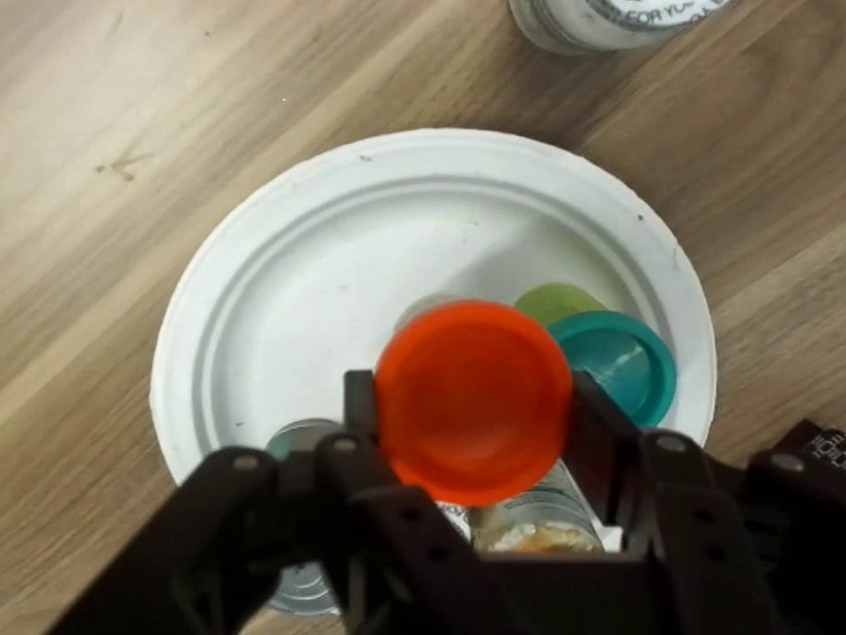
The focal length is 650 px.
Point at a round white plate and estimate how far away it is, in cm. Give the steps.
Position in the image: (424, 212)
Endpoints: (166, 315), (696, 276)
Apparent size = sqrt((696 - 166)^2 + (315 - 276)^2) = 531 px
True size ≈ 19.5 cm
Depth = focal length * true size / apparent size = 650 * 19.5 / 531 = 23.9 cm
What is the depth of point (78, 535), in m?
0.31
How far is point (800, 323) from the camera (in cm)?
25.5
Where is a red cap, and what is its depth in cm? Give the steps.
Position in the image: (471, 369)
Endpoints: (473, 301), (473, 504)
Apparent size = 504 - 301 = 203 px
True size ≈ 5.1 cm
Depth = focal length * true size / apparent size = 650 * 5.1 / 203 = 16.3 cm
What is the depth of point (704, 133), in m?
0.23
